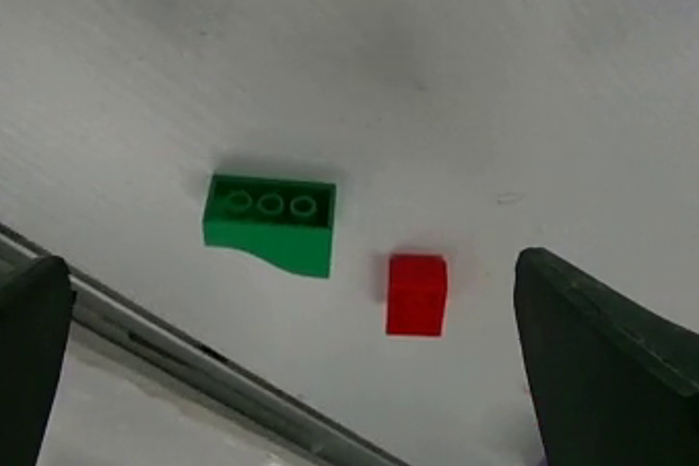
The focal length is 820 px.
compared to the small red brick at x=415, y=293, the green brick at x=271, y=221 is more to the left in this shot.
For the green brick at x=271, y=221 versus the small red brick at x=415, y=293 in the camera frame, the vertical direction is up.
